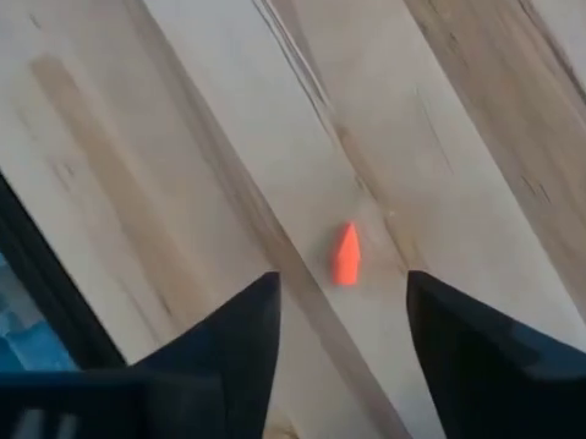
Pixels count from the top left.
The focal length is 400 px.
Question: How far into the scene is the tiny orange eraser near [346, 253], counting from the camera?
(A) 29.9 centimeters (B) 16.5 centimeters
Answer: B

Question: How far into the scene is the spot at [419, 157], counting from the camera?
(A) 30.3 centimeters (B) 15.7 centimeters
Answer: B

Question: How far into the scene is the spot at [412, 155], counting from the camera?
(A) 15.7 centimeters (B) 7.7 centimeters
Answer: A

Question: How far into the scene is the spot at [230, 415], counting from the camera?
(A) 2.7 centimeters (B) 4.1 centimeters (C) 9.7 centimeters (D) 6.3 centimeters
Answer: D

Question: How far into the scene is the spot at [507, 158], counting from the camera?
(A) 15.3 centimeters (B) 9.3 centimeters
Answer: A

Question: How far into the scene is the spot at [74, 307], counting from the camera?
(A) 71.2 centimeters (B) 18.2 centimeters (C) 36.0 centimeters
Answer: B

